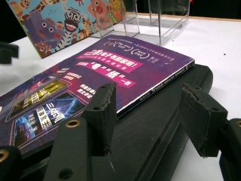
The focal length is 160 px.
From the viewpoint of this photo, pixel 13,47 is 11.6 in away.
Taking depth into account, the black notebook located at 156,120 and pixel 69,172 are 3.8 in apart.
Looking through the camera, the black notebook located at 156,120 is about 5.3 in away.
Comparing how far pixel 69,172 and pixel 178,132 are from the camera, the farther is pixel 178,132.
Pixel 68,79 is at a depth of 7.8 in.
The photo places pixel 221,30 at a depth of 12.6 in.
